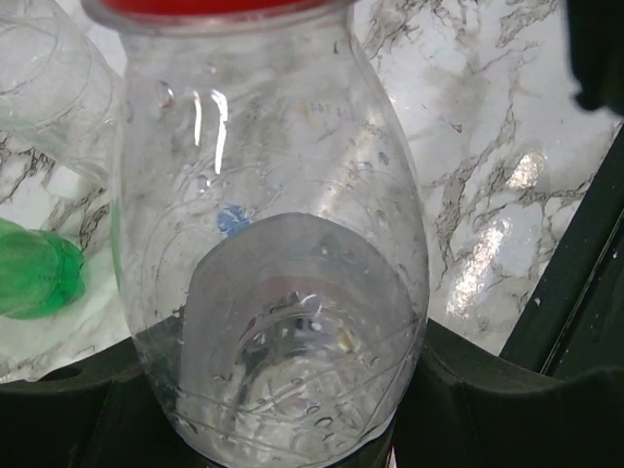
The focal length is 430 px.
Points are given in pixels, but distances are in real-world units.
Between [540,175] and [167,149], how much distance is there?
11.57 inches

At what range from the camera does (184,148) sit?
13.65 inches

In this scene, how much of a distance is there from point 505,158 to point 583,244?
0.283ft

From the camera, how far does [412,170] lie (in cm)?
33.7

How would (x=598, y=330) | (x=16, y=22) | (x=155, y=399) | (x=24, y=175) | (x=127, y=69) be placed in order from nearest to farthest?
(x=155, y=399)
(x=16, y=22)
(x=598, y=330)
(x=24, y=175)
(x=127, y=69)

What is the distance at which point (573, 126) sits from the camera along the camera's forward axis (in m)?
0.33

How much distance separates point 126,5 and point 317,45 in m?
0.17

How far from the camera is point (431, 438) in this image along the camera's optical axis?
0.08m

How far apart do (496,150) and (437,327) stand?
0.27 metres

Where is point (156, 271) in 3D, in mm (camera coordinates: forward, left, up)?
(323, 117, -28)

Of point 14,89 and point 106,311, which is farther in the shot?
point 106,311

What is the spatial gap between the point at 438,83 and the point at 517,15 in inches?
3.65

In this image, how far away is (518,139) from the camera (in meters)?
0.33

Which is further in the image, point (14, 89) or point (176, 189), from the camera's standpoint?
point (176, 189)

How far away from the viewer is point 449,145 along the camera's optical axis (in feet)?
1.08

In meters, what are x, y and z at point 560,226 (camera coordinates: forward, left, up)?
(0.314, -0.186, 0.005)

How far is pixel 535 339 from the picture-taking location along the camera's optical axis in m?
0.30

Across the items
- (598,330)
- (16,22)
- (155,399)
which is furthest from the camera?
(598,330)

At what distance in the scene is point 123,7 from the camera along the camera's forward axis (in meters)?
0.37

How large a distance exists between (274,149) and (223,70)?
81 millimetres

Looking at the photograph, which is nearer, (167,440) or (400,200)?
(167,440)

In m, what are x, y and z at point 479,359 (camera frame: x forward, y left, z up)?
(0.081, -0.032, -0.024)

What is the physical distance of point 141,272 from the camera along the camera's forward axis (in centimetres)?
32.2
